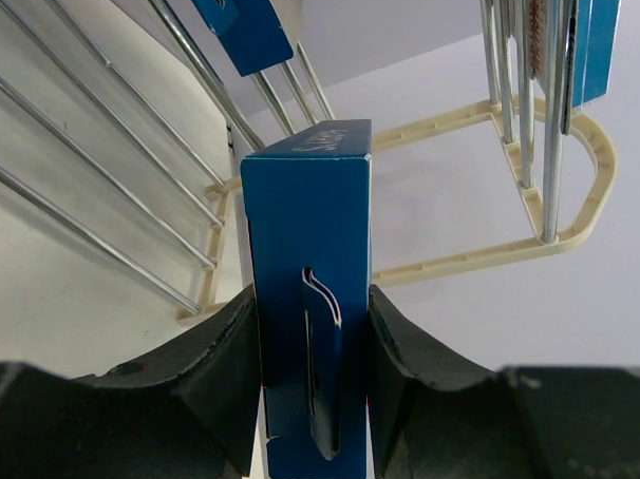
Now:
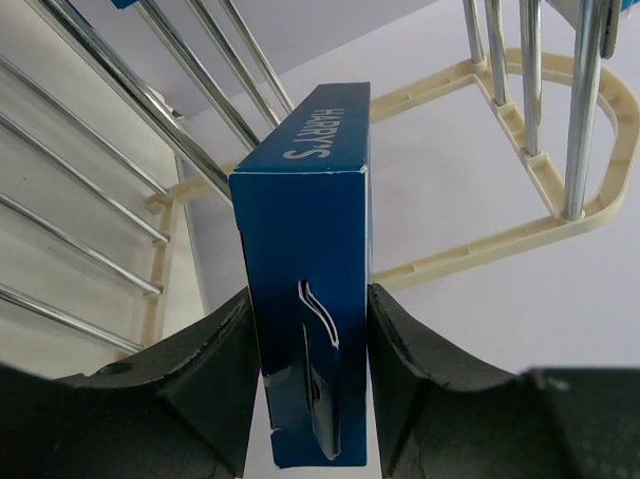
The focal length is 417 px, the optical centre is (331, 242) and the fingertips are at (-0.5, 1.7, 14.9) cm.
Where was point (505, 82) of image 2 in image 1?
[512, 124]
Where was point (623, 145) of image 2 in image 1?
[600, 186]
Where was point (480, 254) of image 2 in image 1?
[475, 262]
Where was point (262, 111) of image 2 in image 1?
[307, 118]
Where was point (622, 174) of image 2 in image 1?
[593, 210]
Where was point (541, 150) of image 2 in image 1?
[533, 184]
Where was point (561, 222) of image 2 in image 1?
[540, 243]
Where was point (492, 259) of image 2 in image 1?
[484, 266]
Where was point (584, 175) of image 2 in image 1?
[556, 208]
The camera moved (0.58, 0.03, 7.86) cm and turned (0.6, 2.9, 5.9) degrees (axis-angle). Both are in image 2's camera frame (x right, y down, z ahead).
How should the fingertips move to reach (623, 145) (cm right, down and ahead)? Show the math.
In image 1: (600, 186)
Lens distortion: small
Without the rotation = (600, 186) rotated by (-0.6, -2.9, -5.9) degrees = (564, 167)
Shift in x = 564 - 623 = -59 px
Pixels from centre = 564 - 331 = 233 px
Depth = (focal length * move right - pixels from centre * move ahead) / shift = (417 * 0.58 - 233 * 7.86) / (-59) = (241.86 - 1831.38) / (-59) = -1589.52 / (-59) = 26.9 cm
Right of the camera: about 19.1 cm
Down from the camera: about -6.4 cm
From the fingertips = (right, down, depth) - fingertips = (19.1, -6.4, 26.9) - (-0.5, 1.7, 14.9) = (19.6, -8.1, 12.0) cm
Is that point where the fingertips would close? no
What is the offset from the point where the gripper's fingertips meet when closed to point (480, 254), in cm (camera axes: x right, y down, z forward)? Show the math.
In image 1: (475, 262)
Lens distortion: small
Without the rotation = (475, 262) rotated by (-0.6, -2.9, -5.9) degrees = (453, 252)
Shift in x = 453 - 480 = -27 px
Pixels from centre = 453 - 331 = 122 px
Depth = (focal length * move right - pixels from centre * move ahead) / shift = (417 * 0.58 - 122 * 7.86) / (-27) = (241.86 - 958.92) / (-27) = -717.06 / (-27) = 26.6 cm
Right of the camera = (x - centre x) * depth / focal length = (480 - 331) * 26.6 / 417 = 9.5 cm
Down from the camera = (y - centre y) * depth / focal length = (254 - 242) * 26.6 / 417 = 0.8 cm
From the fingertips = (right, down, depth) - fingertips = (9.5, 0.8, 26.6) - (-0.5, 1.7, 14.9) = (10.0, -0.9, 11.7) cm
Is that point where the fingertips would close? no
